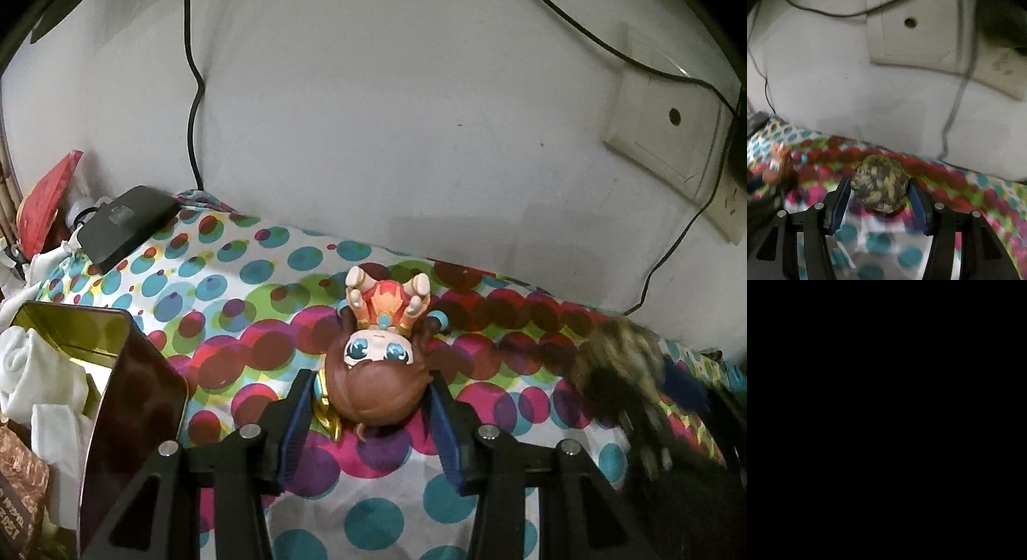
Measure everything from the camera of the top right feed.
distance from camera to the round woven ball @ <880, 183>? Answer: roughly 9.5 centimetres
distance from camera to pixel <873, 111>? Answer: roughly 16.1 centimetres
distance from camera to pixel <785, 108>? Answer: roughly 22.7 centimetres
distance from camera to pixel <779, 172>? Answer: roughly 11.2 centimetres
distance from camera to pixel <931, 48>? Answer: roughly 9.0 centimetres
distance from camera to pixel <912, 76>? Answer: roughly 11.8 centimetres
